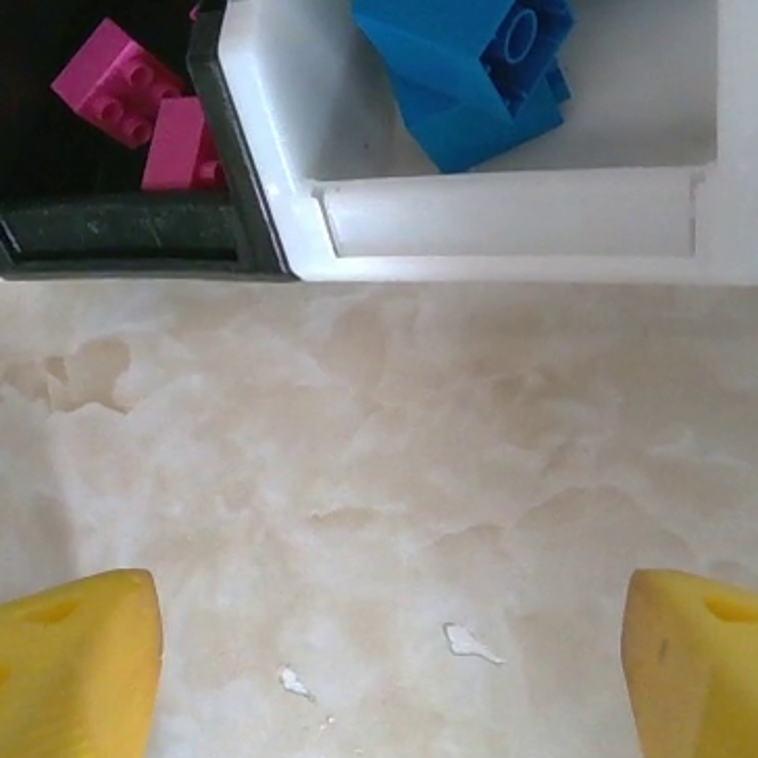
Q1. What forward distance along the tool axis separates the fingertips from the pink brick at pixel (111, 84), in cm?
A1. roughly 21.3 cm

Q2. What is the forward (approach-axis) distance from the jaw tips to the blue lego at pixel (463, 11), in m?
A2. roughly 0.126 m

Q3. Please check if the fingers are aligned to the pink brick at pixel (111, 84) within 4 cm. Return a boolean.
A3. false

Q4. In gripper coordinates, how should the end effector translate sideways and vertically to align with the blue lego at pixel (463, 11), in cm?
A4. right 1.7 cm; up 5.1 cm

